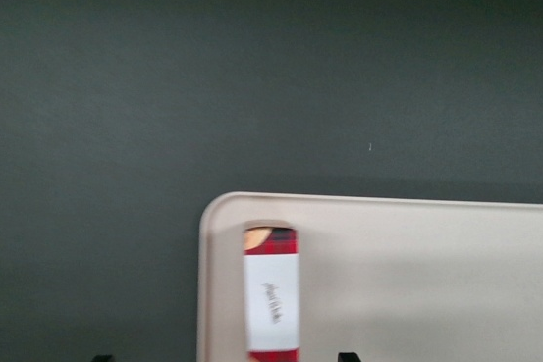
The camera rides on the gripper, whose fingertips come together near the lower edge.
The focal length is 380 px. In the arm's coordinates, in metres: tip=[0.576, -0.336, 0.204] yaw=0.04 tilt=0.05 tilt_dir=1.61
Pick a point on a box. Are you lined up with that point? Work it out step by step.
Box: pixel (272, 317)
Spot straight below the gripper: (238, 264)
Error right in the image ≈ 0.027 m
Error up in the image ≈ -0.024 m
Image right, in the arm's axes = (cos(yaw), sin(yaw)) = (cos(0.04), sin(0.04)) = (0.999, 0.040)
Image up, in the arm's axes = (-sin(yaw), cos(yaw)) = (-0.040, 0.999)
Move = error right × image right + error up × image up = 0.027 × (0.999, 0.040) + (-0.024) × (-0.040, 0.999) = (0.028, -0.023) m
New position = tip + move = (0.576, -0.336) + (0.028, -0.023) = (0.604, -0.359) m
Distance to move = √(0.028² + (-0.023)²) = 0.036 m
Lined up (within 0.02 m)? 0.036 ≥ 0.02, so no
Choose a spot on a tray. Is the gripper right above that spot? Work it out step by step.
Tray: pixel (425, 307)
Spot straight below the gripper: (238, 264)
Error right in the image ≈ 0.181 m
Error up in the image ≈ -0.045 m
Image right, in the arm's axes = (cos(yaw), sin(yaw)) = (cos(0.04), sin(0.04)) = (0.999, 0.040)
Image up, in the arm's axes = (-sin(yaw), cos(yaw)) = (-0.040, 0.999)
Move = error right × image right + error up × image up = 0.181 × (0.999, 0.040) + (-0.045) × (-0.040, 0.999) = (0.183, -0.038) m
New position = tip + move = (0.576, -0.336) + (0.183, -0.038) = (0.759, -0.374) m
Distance to move = √(0.183² + (-0.038)²) = 0.187 m
Lined up (within 0.02 m)? 0.187 ≥ 0.02, so no
